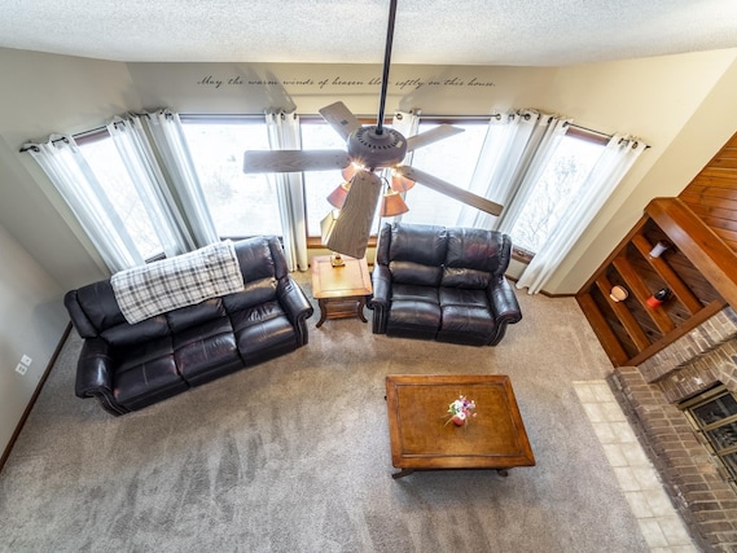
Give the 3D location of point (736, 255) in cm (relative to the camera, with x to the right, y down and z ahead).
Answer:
(279, -16, 270)

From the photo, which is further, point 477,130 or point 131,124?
point 477,130

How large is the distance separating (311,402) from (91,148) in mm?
3111

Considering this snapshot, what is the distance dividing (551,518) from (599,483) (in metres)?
0.56

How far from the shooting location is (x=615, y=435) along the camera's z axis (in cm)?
324

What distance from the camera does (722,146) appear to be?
9.53 ft

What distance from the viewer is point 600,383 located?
11.8 feet

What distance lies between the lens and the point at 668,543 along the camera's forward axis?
8.85 ft

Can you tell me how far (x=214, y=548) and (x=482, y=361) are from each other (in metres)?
2.87

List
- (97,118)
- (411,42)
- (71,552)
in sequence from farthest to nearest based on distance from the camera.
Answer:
(97,118) → (71,552) → (411,42)

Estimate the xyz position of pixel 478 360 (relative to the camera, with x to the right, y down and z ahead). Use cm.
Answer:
(117, 90, 366)

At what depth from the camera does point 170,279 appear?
313cm

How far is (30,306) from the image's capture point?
3.06m

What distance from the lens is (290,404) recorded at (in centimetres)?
319

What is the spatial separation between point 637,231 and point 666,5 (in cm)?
278

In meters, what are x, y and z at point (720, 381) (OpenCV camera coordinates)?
(2.77, 0.83, 2.80)

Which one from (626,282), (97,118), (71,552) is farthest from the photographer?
(626,282)

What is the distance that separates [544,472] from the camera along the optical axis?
2.96 m

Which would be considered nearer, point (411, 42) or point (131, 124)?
point (411, 42)

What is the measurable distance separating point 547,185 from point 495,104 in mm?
1129

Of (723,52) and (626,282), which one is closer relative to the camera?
(723,52)

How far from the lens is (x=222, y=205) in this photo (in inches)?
156

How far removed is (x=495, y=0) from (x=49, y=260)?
13.8 ft
